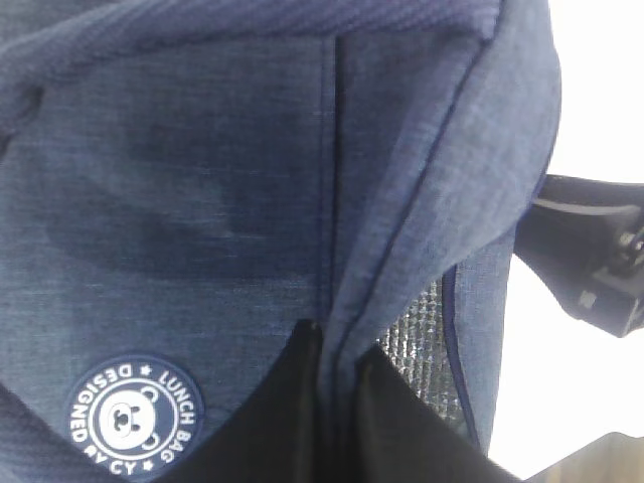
Please tell me the depth of the point at [281, 399] as seen from the camera. Use m. About 0.082 m.
What's the distance from my viewpoint to the point at [437, 446]? Use m. About 0.069 m.
I want to know how far the point at [324, 395] is from the point at [338, 343]. Use m. About 0.013 m.
the camera and the point at [397, 392] more than 0.05 m apart? Yes.
Quick one: depth of the point at [318, 341]? Use m. About 0.103 m.
So how far is the point at [280, 373] from the point at [437, 446]? Use m. About 0.032 m.
How distant is the point at [397, 392] from the point at [318, 341]? Use m. About 0.024 m.
